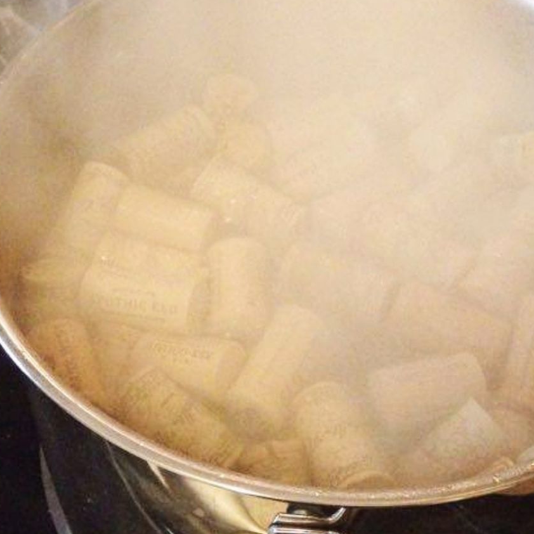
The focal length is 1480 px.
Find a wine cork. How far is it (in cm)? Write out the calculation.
Location: (273, 371)
Opposite edges: (245, 434), (304, 310)
Size in the image = sqrt((304 - 245)^2 + (434 - 310)^2) = 137 px
Physical size: about 4.7 cm
Depth = focal length * physical size / size in the image = 1480 * 4.7 / 137 = 50.8 cm
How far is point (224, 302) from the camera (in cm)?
53.4
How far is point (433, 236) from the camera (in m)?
0.559
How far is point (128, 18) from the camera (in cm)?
55.5
